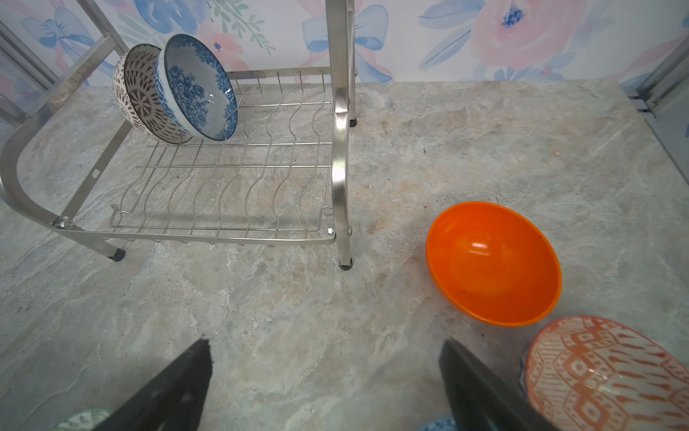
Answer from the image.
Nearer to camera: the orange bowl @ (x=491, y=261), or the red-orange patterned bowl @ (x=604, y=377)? The red-orange patterned bowl.
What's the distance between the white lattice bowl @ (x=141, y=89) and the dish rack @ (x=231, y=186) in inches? Approx. 6 inches.
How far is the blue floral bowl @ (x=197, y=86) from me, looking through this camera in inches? Approx. 14 inches.
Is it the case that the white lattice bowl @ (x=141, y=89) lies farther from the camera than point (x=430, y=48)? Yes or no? No.
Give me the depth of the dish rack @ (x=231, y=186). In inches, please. Approx. 15 inches.
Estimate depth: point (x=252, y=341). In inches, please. Approx. 10 inches.
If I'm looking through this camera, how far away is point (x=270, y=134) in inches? Approx. 16 inches.
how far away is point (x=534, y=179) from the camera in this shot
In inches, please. Approx. 13 inches.
